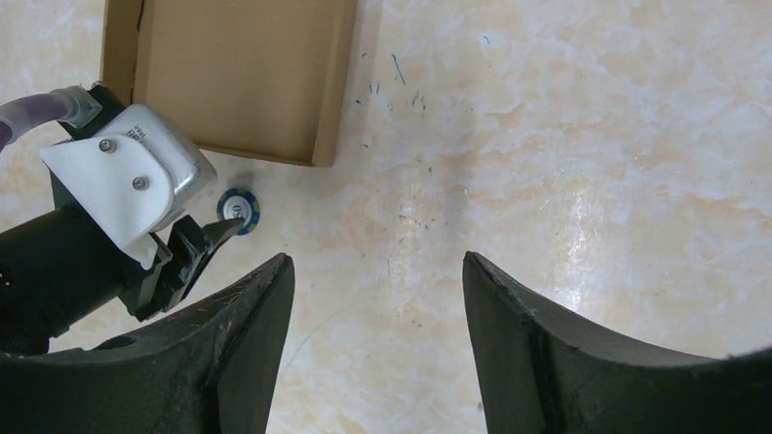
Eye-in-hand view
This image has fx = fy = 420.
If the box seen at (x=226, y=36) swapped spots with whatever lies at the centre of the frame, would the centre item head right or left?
Left

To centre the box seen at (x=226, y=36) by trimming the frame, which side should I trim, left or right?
Right

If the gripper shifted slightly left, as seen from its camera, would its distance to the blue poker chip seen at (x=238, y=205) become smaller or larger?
Smaller

